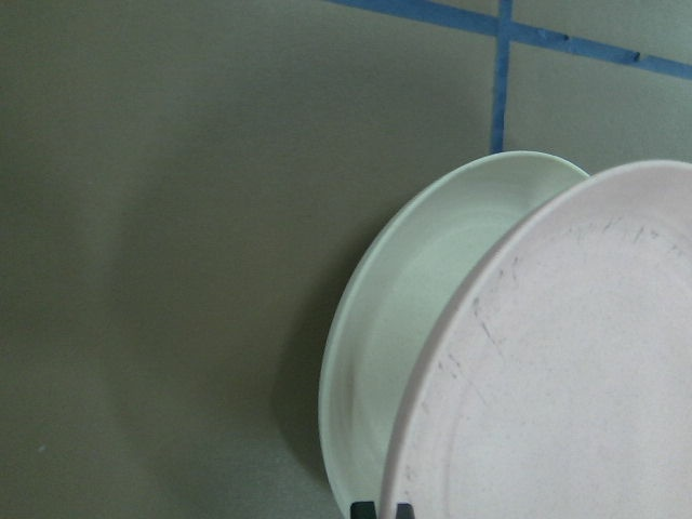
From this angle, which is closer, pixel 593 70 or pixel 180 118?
pixel 180 118

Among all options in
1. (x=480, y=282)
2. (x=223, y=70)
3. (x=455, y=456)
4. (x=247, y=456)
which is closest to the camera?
(x=480, y=282)

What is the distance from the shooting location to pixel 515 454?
190 millimetres

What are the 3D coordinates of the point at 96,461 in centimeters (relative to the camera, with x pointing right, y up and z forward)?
(-9.7, -7.7, 19.5)

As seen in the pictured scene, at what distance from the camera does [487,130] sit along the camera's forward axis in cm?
27.2

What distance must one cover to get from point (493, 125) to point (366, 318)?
0.130 m

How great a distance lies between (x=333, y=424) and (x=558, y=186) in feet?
0.555

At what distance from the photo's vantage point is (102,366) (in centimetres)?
19.1

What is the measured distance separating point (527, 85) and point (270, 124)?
156mm

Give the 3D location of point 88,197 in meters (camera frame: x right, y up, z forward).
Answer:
(-0.093, 0.024, 0.181)

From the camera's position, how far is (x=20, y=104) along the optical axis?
0.167 metres

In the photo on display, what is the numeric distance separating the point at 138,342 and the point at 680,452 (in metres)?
0.242

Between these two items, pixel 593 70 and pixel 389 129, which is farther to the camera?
pixel 593 70

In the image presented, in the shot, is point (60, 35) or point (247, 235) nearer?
point (60, 35)

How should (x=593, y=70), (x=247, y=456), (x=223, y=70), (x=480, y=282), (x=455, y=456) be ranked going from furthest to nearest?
(x=593, y=70), (x=247, y=456), (x=223, y=70), (x=455, y=456), (x=480, y=282)

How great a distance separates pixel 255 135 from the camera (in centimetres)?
20.9

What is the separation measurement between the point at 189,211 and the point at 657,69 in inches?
12.96

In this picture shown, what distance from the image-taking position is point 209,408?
21.5 cm

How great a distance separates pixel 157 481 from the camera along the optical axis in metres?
0.208

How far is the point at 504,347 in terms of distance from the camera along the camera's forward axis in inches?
7.37

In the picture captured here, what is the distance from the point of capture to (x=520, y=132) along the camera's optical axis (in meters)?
0.285

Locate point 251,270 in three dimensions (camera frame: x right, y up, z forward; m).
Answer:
(-0.041, -0.004, 0.216)

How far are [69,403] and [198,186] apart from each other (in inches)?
3.74
